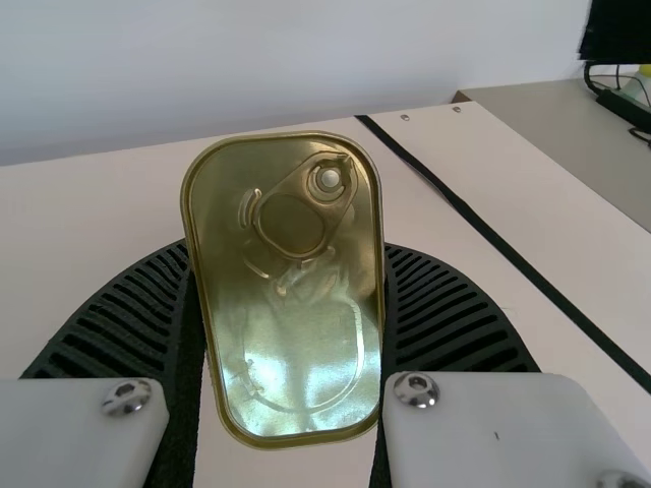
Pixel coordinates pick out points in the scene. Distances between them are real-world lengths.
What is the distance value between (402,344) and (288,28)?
0.466 metres

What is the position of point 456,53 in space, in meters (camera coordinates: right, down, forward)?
(0.230, -0.325, 0.694)

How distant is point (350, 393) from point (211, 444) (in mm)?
175

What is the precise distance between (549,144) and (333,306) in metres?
0.784

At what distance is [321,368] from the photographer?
0.364 feet

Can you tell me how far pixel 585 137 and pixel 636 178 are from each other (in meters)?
0.129

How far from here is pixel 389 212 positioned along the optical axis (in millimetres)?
446

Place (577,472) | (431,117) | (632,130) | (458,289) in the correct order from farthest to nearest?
1. (632,130)
2. (431,117)
3. (458,289)
4. (577,472)

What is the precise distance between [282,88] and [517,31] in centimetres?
52.6

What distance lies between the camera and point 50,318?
0.879ft

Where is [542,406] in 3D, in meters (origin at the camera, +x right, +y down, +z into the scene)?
(0.036, 0.028, 0.064)

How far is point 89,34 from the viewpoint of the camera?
13.64 inches

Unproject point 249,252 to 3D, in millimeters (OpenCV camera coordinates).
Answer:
(-20, 4, 106)

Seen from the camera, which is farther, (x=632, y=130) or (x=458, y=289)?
(x=632, y=130)

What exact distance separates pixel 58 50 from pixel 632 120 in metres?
1.205

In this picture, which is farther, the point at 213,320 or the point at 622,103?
the point at 622,103

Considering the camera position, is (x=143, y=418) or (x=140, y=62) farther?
(x=140, y=62)

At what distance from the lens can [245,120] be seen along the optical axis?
52.1 centimetres

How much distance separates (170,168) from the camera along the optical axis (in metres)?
0.399

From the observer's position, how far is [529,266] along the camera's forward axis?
1.473ft

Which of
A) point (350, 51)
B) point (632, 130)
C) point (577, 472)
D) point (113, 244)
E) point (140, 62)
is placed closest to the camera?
point (577, 472)

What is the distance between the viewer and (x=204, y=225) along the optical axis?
10.5 cm

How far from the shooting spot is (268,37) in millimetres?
455
